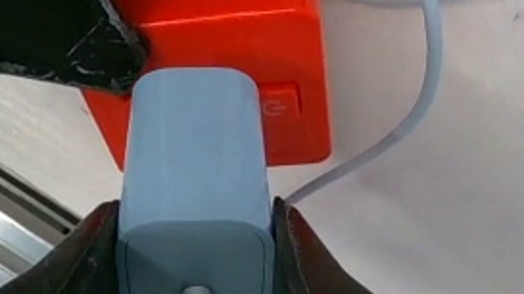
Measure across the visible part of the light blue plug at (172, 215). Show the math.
True size ~ 2.5 cm
Endpoints: (119, 215), (269, 215)
Apparent size = 269 - 119 = 150 px
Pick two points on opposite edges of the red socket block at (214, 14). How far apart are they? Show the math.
True size ~ 4.1 cm
Endpoints: (131, 23), (320, 4)
Apparent size = sqrt((320 - 131)**2 + (23 - 4)**2) = 190 px
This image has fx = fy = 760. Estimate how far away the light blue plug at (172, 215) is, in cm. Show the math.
Distance = focal length * true size / apparent size = 760 * 2.5 / 150 = 12.7 cm
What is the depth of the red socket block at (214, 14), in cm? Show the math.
Distance = focal length * true size / apparent size = 760 * 4.1 / 190 = 16.4 cm
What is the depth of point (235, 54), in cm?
16.7
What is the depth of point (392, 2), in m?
0.235
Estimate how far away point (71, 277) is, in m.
0.106
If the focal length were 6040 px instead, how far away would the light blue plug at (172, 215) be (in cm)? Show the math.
Distance = focal length * true size / apparent size = 6040 * 2.5 / 150 = 100.7 cm
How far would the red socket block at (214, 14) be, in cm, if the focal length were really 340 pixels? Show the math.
Distance = focal length * true size / apparent size = 340 * 4.1 / 190 = 7.3 cm
